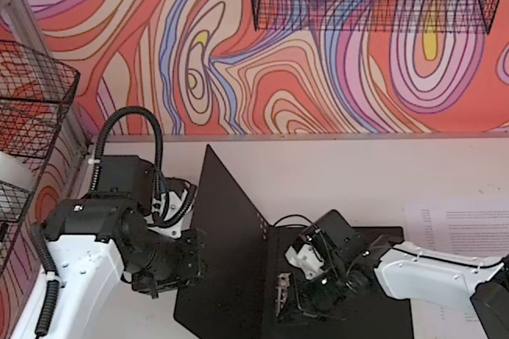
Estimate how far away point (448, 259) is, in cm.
67.0
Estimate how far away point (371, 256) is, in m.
0.763
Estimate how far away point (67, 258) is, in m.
0.524
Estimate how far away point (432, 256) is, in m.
0.693
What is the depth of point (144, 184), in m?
0.667
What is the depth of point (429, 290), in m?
0.680
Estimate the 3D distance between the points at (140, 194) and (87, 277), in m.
0.166
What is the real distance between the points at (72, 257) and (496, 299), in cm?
40.8
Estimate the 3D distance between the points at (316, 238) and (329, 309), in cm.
12.2
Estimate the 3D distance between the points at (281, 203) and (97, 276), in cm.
62.4
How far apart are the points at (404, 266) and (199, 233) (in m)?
0.263
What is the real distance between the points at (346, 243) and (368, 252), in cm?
4.9
